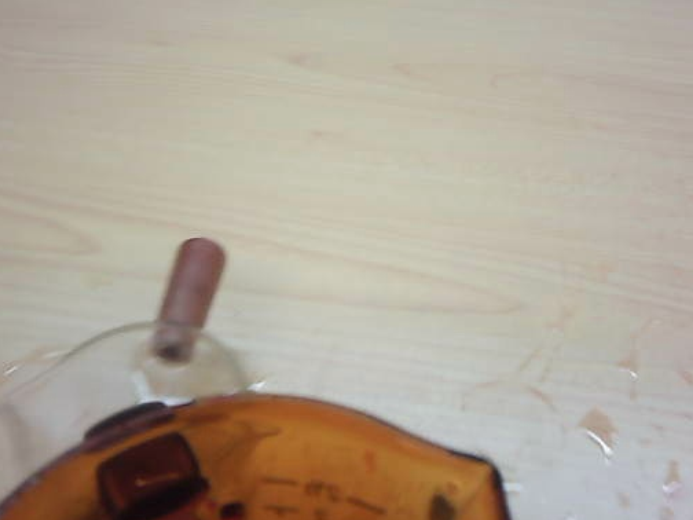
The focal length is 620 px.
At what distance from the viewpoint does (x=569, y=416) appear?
231mm

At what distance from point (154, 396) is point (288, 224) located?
106mm

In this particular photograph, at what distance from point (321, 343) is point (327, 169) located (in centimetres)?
11.4

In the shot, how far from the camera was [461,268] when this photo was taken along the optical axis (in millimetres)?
283

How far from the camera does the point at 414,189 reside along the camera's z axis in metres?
0.323

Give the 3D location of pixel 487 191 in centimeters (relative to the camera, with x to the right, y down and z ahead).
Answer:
(7.2, -3.5, 32.3)

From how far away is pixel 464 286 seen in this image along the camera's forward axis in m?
0.275

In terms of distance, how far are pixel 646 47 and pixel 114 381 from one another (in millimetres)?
404

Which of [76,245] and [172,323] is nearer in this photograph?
[172,323]

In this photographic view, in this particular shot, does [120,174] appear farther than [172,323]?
Yes

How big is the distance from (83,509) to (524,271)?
0.773 feet

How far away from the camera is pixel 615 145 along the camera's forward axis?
1.166 ft

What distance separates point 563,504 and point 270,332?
4.86 inches

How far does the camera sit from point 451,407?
0.232 meters

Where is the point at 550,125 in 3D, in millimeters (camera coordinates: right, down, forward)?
(118, -77, 367)

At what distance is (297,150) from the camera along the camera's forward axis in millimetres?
342

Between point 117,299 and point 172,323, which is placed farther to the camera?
point 117,299

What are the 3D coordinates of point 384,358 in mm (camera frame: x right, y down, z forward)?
(15, 39, 247)

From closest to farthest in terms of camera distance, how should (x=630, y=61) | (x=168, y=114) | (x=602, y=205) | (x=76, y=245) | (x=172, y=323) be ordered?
1. (x=172, y=323)
2. (x=76, y=245)
3. (x=602, y=205)
4. (x=168, y=114)
5. (x=630, y=61)

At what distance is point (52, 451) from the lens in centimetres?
21.2

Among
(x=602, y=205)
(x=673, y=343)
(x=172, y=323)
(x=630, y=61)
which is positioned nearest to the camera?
(x=172, y=323)

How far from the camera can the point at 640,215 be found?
1.028 ft

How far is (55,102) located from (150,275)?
0.160 metres
